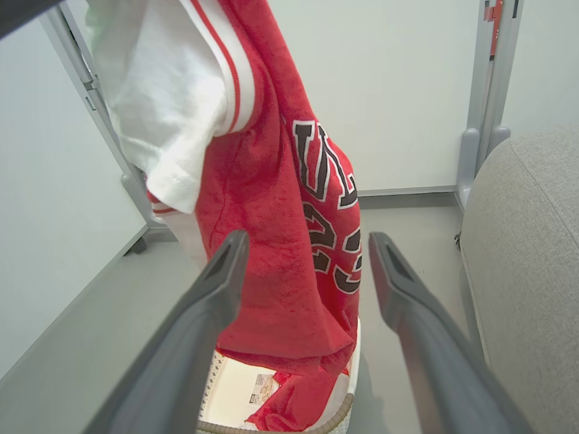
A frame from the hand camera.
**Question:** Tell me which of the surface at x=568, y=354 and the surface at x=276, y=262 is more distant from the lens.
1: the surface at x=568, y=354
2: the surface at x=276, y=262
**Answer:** 1

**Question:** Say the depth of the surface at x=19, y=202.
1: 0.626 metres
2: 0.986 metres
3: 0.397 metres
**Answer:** 1

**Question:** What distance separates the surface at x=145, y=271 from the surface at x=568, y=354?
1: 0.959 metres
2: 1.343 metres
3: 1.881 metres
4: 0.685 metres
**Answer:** 1

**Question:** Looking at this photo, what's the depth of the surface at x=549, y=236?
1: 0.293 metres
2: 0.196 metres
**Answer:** 1

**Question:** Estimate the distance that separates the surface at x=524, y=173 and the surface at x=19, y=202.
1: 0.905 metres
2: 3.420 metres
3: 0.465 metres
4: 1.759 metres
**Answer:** 1

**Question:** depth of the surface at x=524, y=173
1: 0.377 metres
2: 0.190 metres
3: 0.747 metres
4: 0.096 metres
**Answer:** 1

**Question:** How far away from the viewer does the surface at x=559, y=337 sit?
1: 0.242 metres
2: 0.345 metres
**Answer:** 1

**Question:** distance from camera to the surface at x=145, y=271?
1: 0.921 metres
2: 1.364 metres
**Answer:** 1

